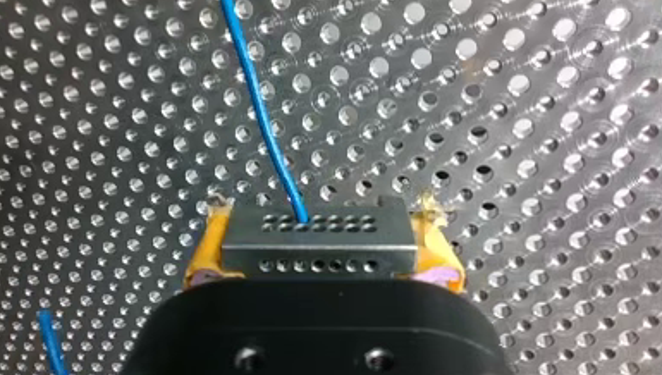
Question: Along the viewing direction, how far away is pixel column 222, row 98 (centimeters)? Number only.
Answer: 27.5

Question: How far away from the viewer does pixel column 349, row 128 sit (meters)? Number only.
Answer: 0.263

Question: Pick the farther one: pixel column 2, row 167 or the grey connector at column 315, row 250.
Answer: pixel column 2, row 167

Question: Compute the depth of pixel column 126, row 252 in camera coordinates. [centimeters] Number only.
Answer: 33.7

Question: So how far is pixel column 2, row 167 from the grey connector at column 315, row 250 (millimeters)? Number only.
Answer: 312

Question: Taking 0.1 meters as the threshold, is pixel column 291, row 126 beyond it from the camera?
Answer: Yes.

